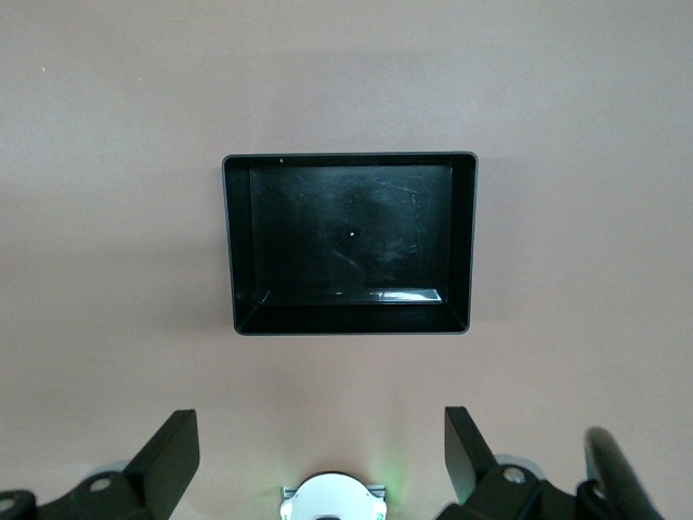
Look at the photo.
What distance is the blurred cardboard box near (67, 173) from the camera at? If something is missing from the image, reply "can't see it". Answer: can't see it
How far does the camera sit from the black open-top box near (347, 317)? If something is missing from the image, reply "can't see it". Answer: 62.0 cm.
Give the depth of the spot at (642, 368) relative to the camera. Answer: 68.1 cm.
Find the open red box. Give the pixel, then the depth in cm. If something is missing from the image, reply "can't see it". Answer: can't see it
